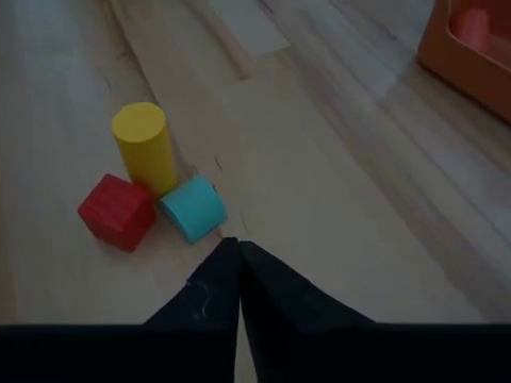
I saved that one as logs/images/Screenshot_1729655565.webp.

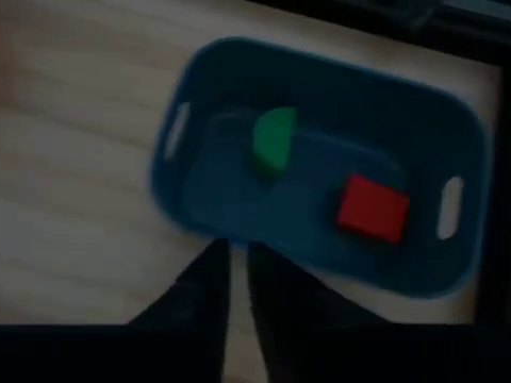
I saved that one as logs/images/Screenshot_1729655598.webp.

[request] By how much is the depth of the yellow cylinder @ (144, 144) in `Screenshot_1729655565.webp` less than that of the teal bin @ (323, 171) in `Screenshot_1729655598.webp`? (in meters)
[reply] 0.038 meters
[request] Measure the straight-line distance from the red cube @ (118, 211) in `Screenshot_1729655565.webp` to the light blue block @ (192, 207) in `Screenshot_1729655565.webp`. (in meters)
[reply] 0.043 meters
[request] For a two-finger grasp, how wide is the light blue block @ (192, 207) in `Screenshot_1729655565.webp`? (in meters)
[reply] 0.031 meters
